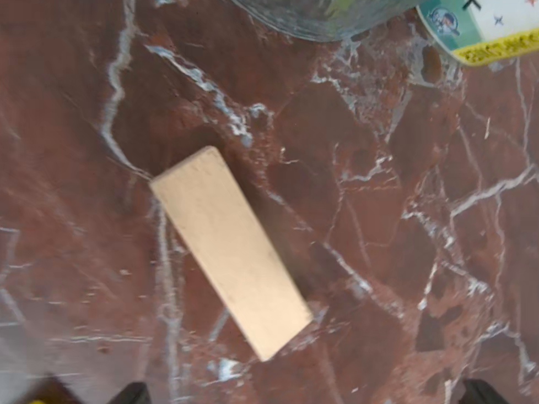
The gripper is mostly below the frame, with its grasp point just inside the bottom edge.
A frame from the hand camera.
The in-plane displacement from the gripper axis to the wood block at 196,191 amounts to 0.044 meters left and 0.021 meters up.
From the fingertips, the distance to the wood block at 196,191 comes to 0.086 meters.
